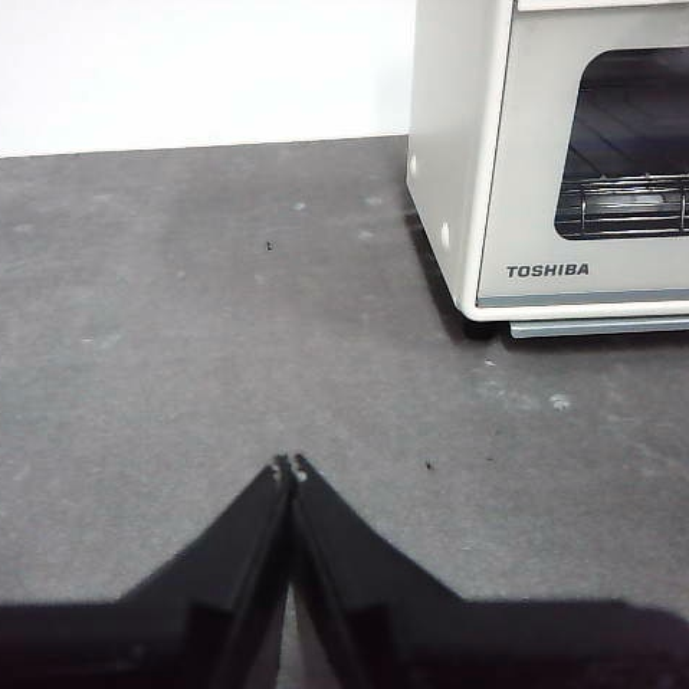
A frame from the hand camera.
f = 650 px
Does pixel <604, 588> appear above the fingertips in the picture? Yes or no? No
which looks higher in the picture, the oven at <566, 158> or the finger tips The oven at <566, 158>
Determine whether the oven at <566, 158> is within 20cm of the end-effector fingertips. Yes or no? No
